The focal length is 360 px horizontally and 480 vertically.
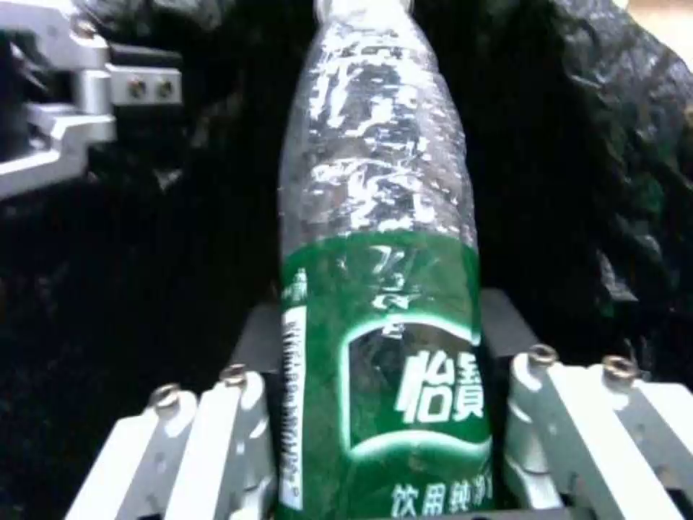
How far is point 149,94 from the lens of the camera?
0.15 m

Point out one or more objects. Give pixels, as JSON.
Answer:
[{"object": "bottle", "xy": [379, 303]}]

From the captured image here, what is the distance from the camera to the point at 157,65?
0.15 meters

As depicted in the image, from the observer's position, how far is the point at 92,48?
133mm
